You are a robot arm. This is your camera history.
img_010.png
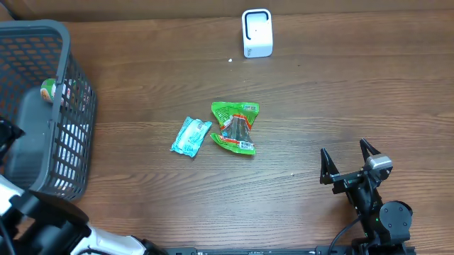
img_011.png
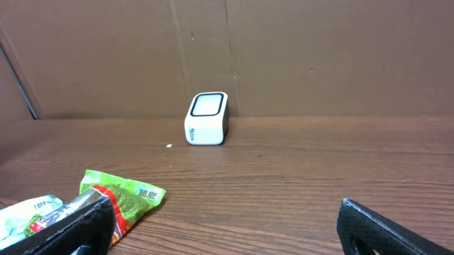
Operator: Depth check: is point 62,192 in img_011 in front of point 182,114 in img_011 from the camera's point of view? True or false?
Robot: true
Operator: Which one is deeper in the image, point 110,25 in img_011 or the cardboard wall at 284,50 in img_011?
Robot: point 110,25 in img_011
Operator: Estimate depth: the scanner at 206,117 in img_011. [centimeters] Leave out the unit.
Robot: 51.6
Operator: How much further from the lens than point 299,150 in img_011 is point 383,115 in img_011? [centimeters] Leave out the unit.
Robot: 9.0
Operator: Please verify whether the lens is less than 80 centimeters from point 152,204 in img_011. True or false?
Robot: true
